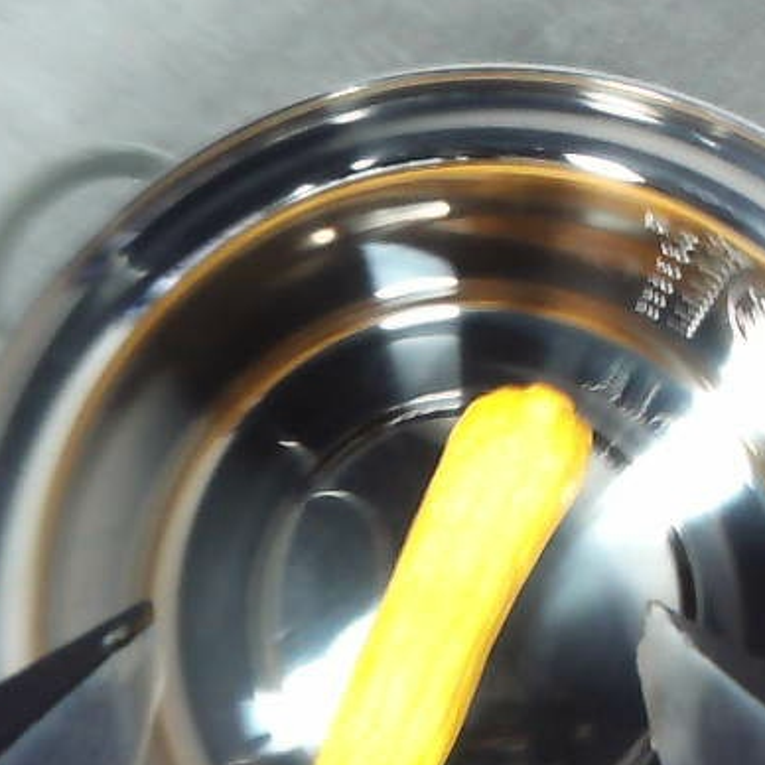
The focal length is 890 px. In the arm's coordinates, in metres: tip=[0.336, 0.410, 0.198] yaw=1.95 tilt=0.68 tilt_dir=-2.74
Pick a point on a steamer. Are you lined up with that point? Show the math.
Steamer: at (10, 478)
Going straight down, the gripper lands at: (402, 669)
Error right in the picture ≈ -0.088 m
Error up in the picture ≈ 0.037 m
Picture right, in the arm's axes = (cos(yaw), sin(yaw)) = (cos(1.95), sin(1.95)) = (-0.370, 0.929)
Picture up, in the arm's axes = (-sin(yaw), cos(yaw)) = (-0.929, -0.370)
Move = error right × picture right + error up × picture up = -0.088 × (-0.370, 0.929) + 0.037 × (-0.929, -0.370) = (-0.002, -0.095) m
Goal = tip + move = (0.336, 0.410) + (-0.002, -0.095) = (0.334, 0.315) m
Length of the move = √((-0.002)² + (-0.095)²) = 0.095 m
Lined up (within 0.02 m)? 0.095 ≥ 0.02, so no
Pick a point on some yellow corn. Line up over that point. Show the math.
Yellow corn: at (456, 592)
Going straight down, the gripper lands at: (402, 669)
Error right in the picture ≈ 0.013 m
Error up in the picture ≈ 0.020 m
Picture right, in the arm's axes = (cos(yaw), sin(yaw)) = (cos(1.95), sin(1.95)) = (-0.370, 0.929)
Picture up, in the arm's axes = (-sin(yaw), cos(yaw)) = (-0.929, -0.370)
Move = error right × picture right + error up × picture up = 0.013 × (-0.370, 0.929) + 0.020 × (-0.929, -0.370) = (-0.023, 0.005) m
Goal = tip + move = (0.336, 0.410) + (-0.023, 0.005) = (0.313, 0.415) m
Length of the move = √((-0.023)² + 0.005²) = 0.024 m
Lined up already (within 0.02 m)? 0.024 ≥ 0.02, so no
